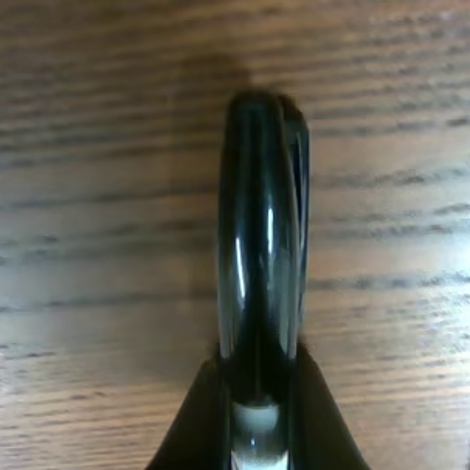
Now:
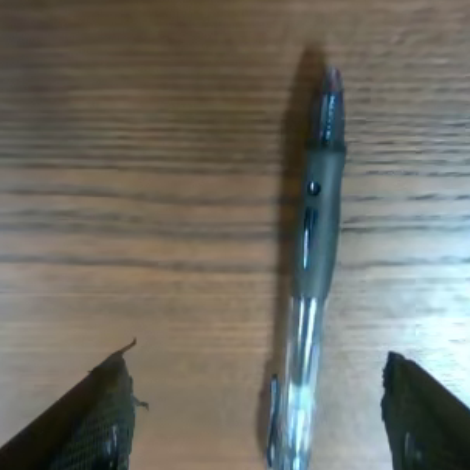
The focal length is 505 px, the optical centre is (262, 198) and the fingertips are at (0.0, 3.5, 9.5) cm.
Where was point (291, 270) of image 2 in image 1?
out of view
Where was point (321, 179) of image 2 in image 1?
out of view
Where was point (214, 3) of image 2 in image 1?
out of view
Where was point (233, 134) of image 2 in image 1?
[467, 54]
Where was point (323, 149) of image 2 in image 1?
out of view
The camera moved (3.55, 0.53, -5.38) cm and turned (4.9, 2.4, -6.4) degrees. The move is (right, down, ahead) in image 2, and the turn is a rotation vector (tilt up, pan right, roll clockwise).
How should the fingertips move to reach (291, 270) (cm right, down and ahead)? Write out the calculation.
Match in image 1: out of view, so can't triangulate
Estimated depth ≈ 14.0 cm
Right of the camera = (x − centre x) × depth ÷ focal length = (291 − 262) × 14.0 ÷ 505 = 0.8 cm
Down from the camera = (y − centre y) × depth ÷ focal length = (270 − 198) × 14.0 ÷ 505 = 2.0 cm
Offset = (right, down, depth) − fingertips = (0.8, 2.0, 14.0) − (0.0, 3.5, 9.5) = (0.8, -1.5, 4.5) cm
Between the fingers? no
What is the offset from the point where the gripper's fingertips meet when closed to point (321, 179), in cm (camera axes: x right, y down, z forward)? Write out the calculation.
Match in image 1: out of view, so can't triangulate
Estimated depth ≈ 12.6 cm
Right of the camera = (x − centre x) × depth ÷ focal length = (321 − 262) × 12.6 ÷ 505 = 1.5 cm
Down from the camera = (y − centre y) × depth ÷ focal length = (179 − 198) × 12.6 ÷ 505 = -0.5 cm
Offset = (right, down, depth) − fingertips = (1.5, -0.5, 12.6) − (0.0, 3.5, 9.5) = (1.5, -4.0, 3.1) cm
Between the fingers? no
